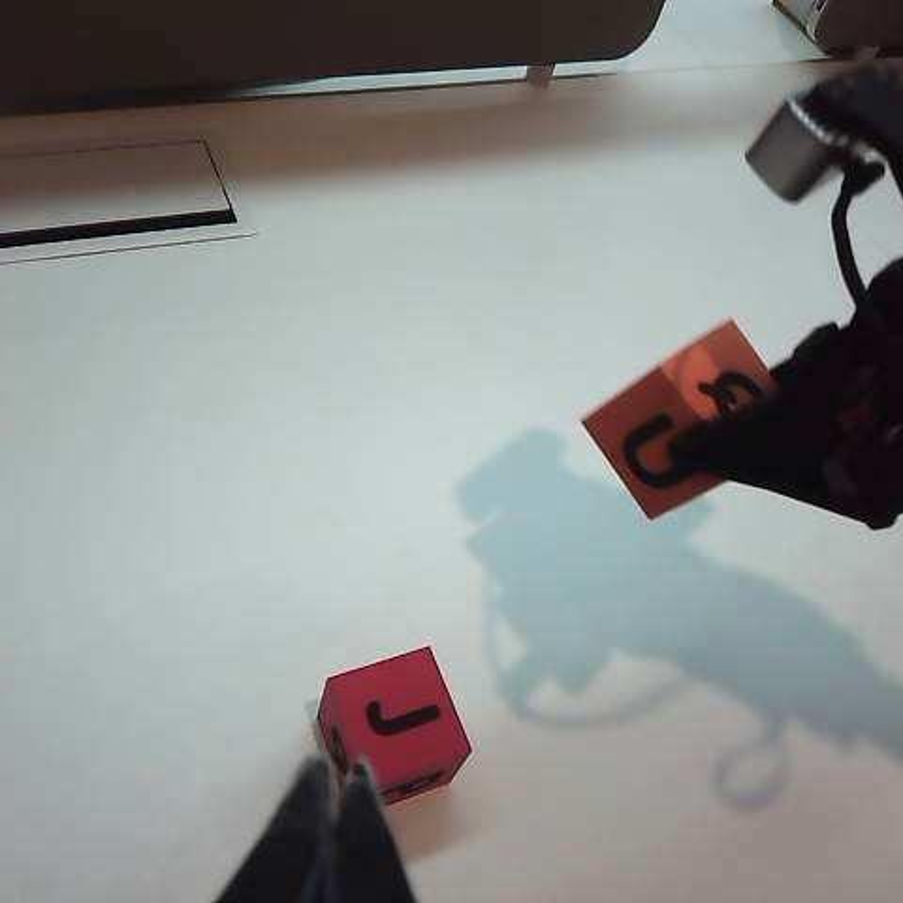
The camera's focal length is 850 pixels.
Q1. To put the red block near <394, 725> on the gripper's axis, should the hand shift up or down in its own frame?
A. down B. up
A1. A

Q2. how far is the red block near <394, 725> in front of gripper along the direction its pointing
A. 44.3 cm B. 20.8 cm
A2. B

